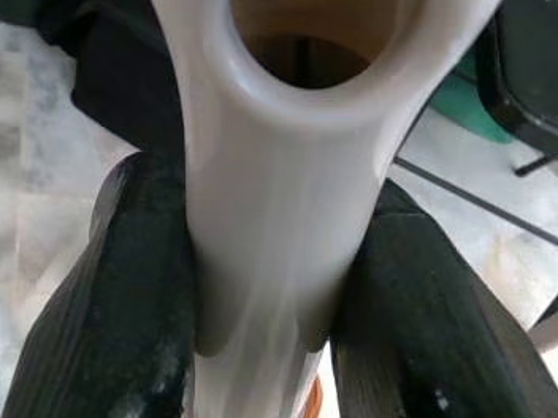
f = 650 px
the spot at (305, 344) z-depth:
8.7 cm
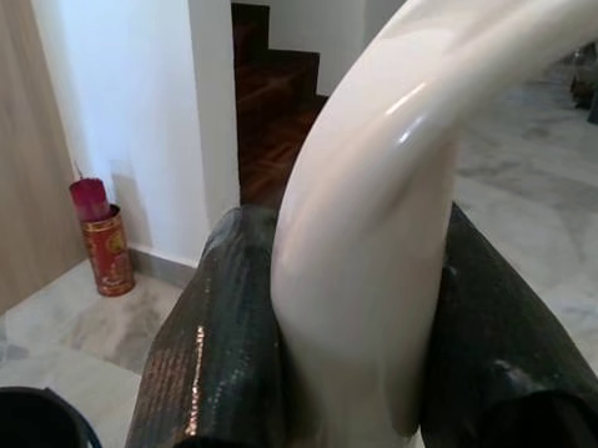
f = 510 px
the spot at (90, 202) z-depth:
110.3 cm
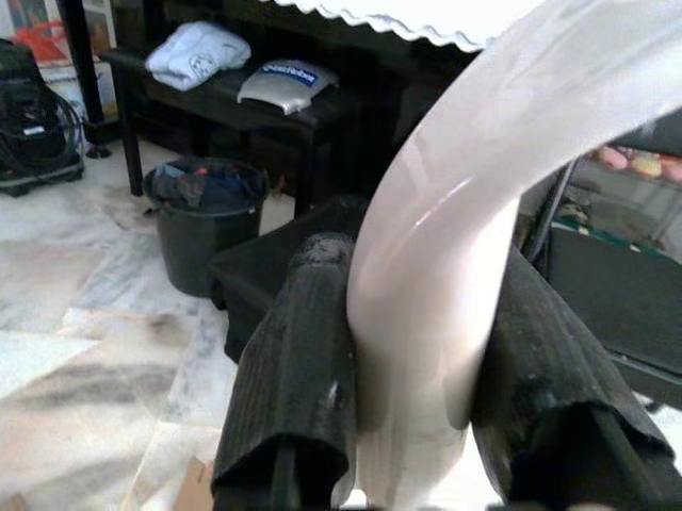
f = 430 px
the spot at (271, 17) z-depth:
94.6 cm
